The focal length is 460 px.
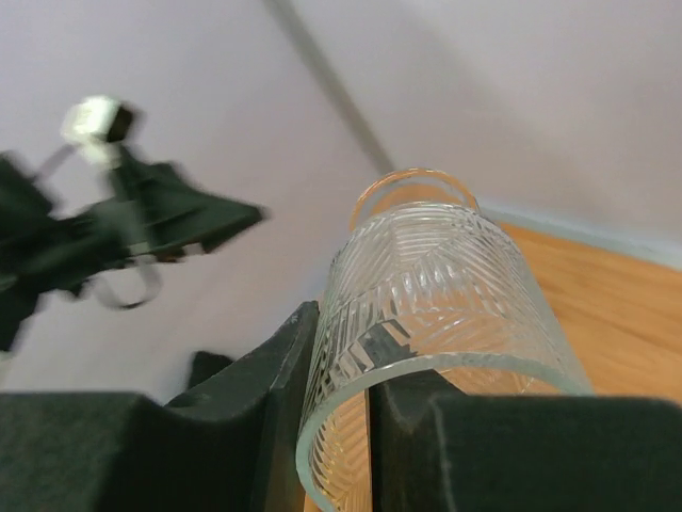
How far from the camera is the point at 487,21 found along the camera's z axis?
1.881 ft

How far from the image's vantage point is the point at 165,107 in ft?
2.63

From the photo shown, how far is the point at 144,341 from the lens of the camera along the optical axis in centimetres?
89.6

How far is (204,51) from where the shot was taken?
809 mm

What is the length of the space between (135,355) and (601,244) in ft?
2.81

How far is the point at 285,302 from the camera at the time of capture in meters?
1.04

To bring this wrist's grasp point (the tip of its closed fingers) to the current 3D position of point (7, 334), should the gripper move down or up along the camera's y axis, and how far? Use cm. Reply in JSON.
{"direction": "down", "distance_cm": 5.1}

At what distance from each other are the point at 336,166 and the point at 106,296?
20.65 inches

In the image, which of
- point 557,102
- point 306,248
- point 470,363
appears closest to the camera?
point 470,363

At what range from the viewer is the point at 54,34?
692 mm

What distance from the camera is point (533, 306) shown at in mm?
107

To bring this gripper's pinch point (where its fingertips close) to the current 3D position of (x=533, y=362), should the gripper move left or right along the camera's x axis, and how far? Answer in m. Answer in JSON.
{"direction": "right", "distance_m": 0.037}

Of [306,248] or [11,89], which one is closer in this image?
[11,89]

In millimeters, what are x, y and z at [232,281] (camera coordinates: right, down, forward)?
(-223, 52, 961)

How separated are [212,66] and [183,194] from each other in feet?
1.74

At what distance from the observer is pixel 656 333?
58.3 cm

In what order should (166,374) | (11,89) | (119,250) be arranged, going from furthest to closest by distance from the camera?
(166,374)
(11,89)
(119,250)

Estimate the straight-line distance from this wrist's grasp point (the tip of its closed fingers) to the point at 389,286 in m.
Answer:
0.04

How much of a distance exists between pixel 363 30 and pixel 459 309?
77.6 centimetres

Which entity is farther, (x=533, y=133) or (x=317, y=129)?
(x=317, y=129)

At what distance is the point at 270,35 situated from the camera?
0.86 meters

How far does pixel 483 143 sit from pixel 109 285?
70.4 cm

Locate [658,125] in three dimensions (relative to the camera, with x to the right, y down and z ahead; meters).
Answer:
(0.369, -0.152, 0.512)

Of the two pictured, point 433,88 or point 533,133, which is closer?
point 533,133

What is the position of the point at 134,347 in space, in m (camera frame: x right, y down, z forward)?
(-0.393, 0.174, 0.891)

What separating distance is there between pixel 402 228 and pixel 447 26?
1.970 ft

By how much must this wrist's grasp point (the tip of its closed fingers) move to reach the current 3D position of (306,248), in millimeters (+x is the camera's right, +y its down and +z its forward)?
(-77, -37, 885)
